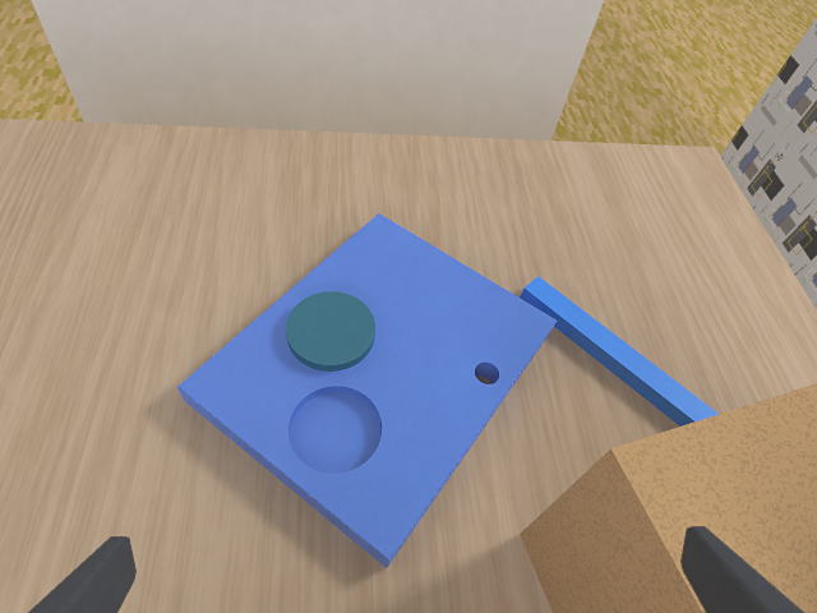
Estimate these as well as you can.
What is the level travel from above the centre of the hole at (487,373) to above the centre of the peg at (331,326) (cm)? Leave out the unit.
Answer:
8.3
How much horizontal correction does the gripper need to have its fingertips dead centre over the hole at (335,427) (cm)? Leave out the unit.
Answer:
8.5
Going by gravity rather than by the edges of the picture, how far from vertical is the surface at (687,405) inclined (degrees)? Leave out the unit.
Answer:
89
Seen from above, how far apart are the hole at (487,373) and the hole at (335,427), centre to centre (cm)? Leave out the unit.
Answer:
8.1
